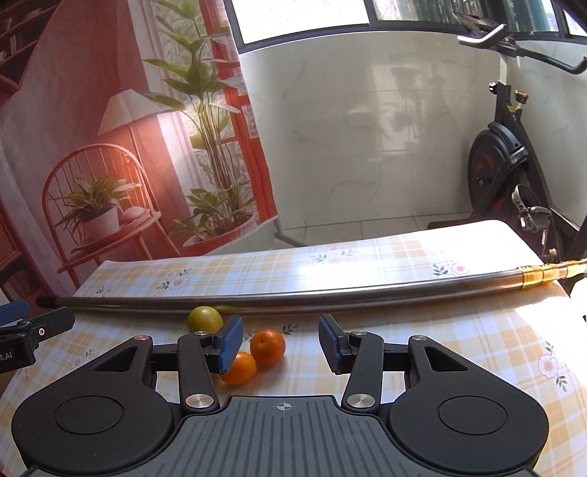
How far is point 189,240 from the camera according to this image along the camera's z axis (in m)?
1.071

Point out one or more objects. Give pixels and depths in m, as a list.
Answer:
- round yellow-green citrus [204,318]: 0.312 m

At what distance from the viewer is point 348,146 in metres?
1.233

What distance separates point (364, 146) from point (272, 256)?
101.3 cm

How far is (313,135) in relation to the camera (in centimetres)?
122.9

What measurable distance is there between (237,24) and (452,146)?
1270mm

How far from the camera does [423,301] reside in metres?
0.289

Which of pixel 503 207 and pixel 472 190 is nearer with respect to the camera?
pixel 503 207

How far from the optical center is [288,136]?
4.082 ft

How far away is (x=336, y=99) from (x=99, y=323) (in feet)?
4.096

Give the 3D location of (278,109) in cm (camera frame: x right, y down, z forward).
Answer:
(-1.8, -70.3, 117.0)

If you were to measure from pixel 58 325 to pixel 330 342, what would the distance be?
0.657ft

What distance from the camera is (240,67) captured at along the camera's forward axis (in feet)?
2.978

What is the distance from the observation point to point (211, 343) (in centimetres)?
10.1

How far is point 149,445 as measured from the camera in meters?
0.040

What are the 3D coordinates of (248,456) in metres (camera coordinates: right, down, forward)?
(-0.006, 0.038, 0.042)

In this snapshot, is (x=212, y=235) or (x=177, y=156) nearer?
(x=177, y=156)

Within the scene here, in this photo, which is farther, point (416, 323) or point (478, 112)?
point (478, 112)
